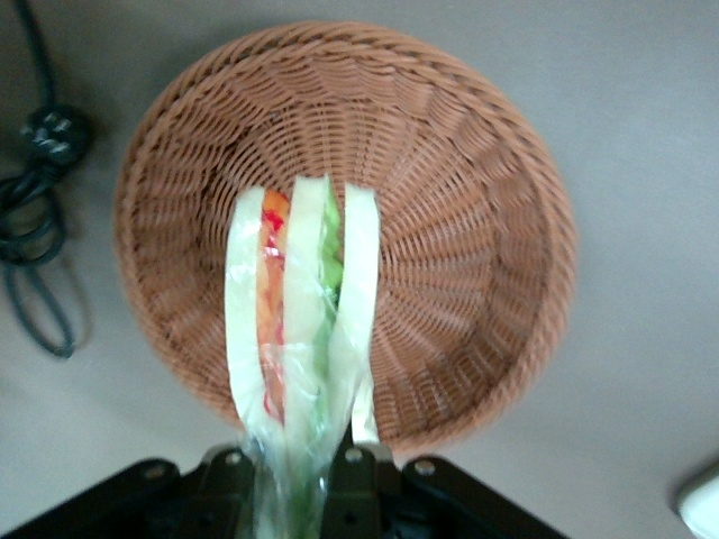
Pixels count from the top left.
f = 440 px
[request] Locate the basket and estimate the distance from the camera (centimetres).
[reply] x=451, y=224, 29cm
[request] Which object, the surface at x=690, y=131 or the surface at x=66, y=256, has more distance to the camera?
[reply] The surface at x=66, y=256.
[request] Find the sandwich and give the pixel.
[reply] x=297, y=327
